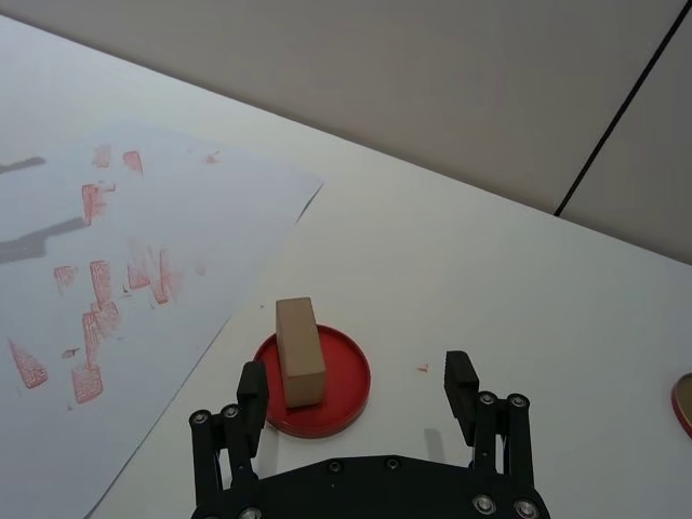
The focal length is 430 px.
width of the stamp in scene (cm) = 2
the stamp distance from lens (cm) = 20
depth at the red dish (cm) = 24
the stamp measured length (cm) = 6
